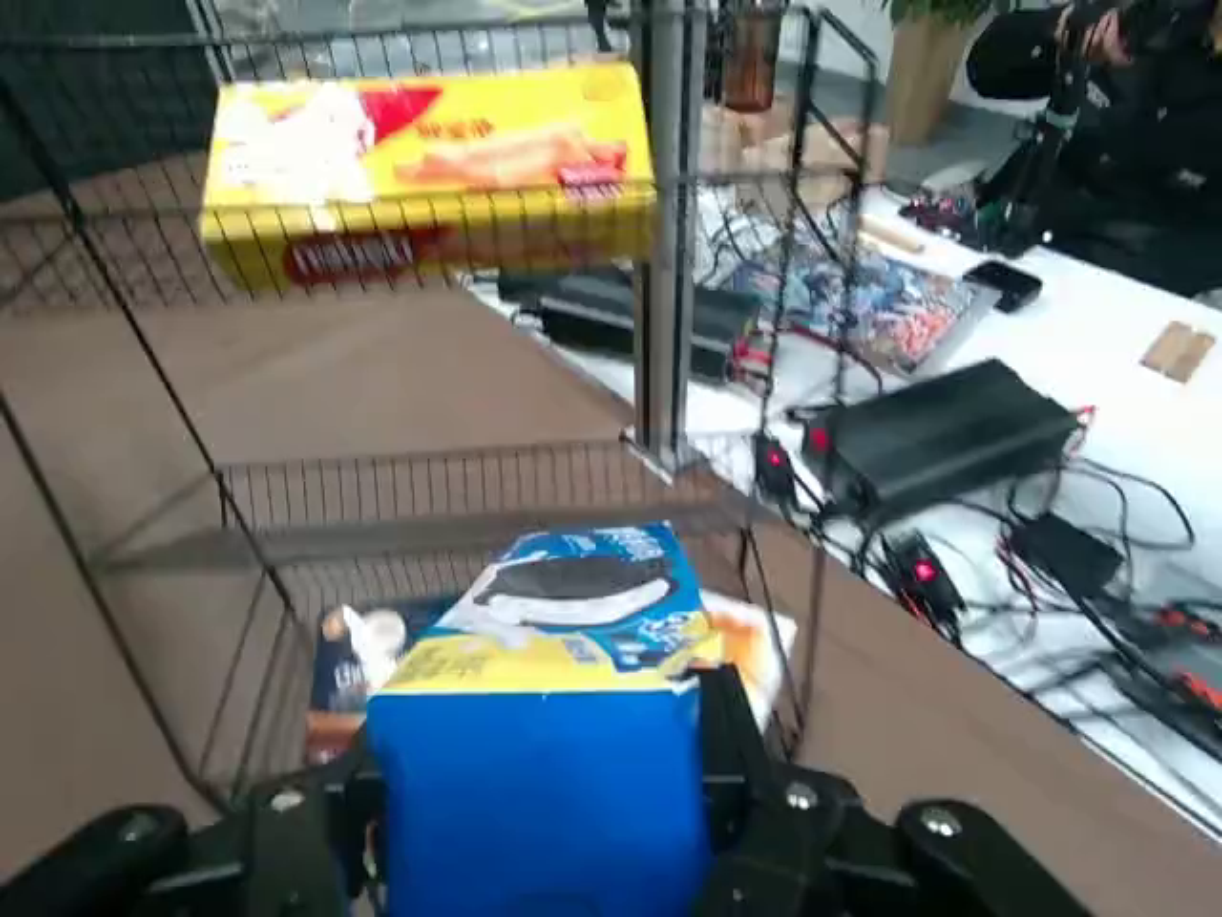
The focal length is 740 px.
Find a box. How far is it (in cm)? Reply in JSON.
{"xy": [346, 180], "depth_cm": 32.3}
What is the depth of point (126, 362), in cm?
91.6
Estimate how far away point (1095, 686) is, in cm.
57.0
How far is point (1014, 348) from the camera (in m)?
0.90
